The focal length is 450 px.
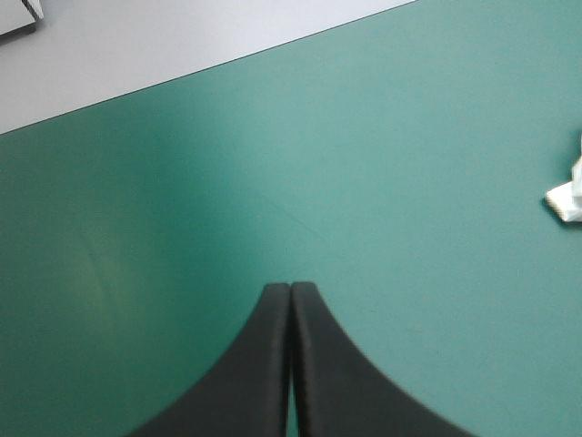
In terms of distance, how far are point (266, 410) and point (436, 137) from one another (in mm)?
517

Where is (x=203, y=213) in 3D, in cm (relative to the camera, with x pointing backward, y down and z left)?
(-52.2, 2.0, 9.8)

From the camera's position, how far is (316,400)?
67 millimetres

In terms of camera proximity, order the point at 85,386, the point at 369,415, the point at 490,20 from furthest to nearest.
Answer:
1. the point at 490,20
2. the point at 85,386
3. the point at 369,415

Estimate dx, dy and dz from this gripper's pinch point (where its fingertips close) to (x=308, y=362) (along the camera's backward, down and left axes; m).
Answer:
(0.040, -0.002, -0.002)

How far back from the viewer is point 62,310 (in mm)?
481

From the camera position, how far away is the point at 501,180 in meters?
0.502

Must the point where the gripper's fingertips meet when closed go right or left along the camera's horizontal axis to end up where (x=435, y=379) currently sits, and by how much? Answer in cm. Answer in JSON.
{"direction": "right", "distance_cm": 13.3}

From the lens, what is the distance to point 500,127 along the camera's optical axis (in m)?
0.537

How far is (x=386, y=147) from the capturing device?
54.0 cm

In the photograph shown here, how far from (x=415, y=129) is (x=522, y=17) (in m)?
0.240

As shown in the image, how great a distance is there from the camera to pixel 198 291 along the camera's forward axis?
1.563 ft

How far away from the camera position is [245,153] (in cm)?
55.7

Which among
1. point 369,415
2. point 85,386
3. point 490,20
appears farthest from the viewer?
point 490,20

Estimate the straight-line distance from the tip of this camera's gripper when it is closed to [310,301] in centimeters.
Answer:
1.8

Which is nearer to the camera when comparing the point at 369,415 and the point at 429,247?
the point at 369,415

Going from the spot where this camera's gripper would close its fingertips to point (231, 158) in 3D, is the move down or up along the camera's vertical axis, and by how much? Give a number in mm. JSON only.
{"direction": "up", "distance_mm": 78}

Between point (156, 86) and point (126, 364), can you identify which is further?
point (156, 86)

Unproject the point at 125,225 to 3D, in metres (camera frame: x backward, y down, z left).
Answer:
(-0.524, 0.034, 0.187)

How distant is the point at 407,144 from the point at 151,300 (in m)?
0.341

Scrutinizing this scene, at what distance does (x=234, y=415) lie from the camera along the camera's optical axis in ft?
0.206

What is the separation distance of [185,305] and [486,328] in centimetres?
29.7

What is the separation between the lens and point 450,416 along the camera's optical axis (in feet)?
1.304

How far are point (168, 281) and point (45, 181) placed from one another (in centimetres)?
22.1

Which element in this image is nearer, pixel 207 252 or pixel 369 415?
pixel 369 415

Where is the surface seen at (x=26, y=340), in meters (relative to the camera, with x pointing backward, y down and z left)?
(-0.470, 0.149, 0.269)

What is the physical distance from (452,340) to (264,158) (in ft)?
0.938
